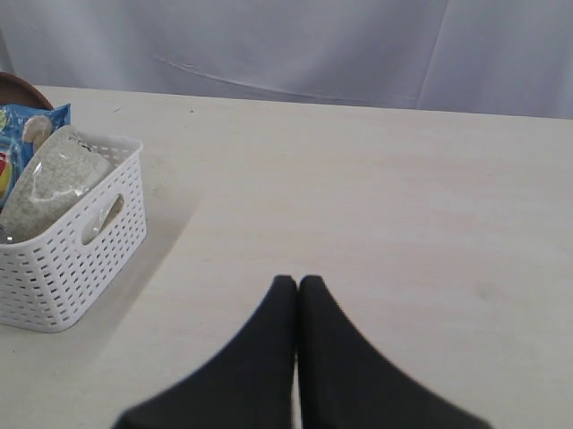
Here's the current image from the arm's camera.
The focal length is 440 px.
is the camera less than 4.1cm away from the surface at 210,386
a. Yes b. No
b. No
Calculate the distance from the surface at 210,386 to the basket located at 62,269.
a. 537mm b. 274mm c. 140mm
b. 274mm
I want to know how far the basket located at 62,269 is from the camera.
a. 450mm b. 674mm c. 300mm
c. 300mm
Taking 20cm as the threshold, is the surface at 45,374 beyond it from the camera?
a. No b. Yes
b. Yes
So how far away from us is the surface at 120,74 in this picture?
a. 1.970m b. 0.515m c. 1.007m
c. 1.007m
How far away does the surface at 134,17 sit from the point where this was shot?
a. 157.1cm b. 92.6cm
b. 92.6cm
